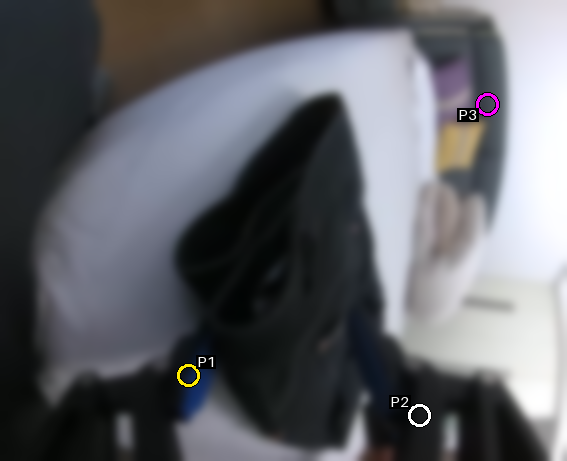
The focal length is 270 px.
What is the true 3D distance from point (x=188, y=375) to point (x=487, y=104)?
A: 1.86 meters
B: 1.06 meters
A

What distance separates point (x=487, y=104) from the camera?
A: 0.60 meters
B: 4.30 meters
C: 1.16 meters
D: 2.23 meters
C

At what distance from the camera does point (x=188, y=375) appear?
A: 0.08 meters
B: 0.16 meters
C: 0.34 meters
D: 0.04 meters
A

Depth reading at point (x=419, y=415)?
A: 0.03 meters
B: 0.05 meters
B

